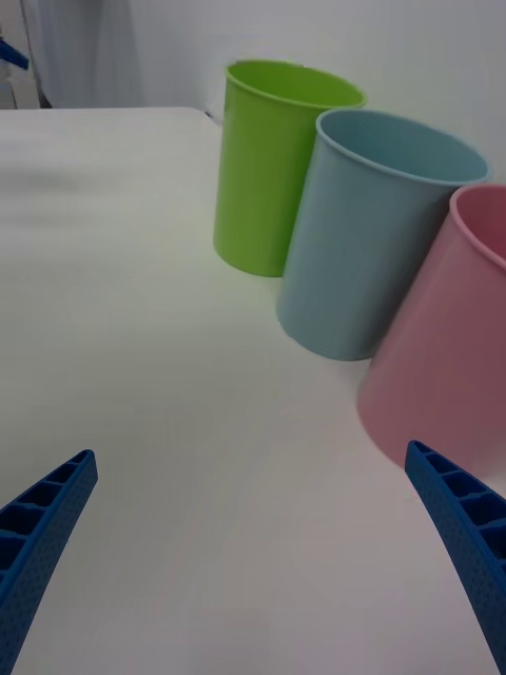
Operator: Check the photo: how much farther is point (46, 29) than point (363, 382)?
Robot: ~156.2 centimetres
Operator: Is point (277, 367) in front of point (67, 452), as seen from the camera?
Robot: no
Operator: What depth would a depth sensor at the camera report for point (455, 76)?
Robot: ~49.6 centimetres
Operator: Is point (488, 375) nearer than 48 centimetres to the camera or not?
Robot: yes
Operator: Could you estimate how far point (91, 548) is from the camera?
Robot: ~30.6 centimetres
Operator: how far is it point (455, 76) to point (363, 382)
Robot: ~39.0 centimetres
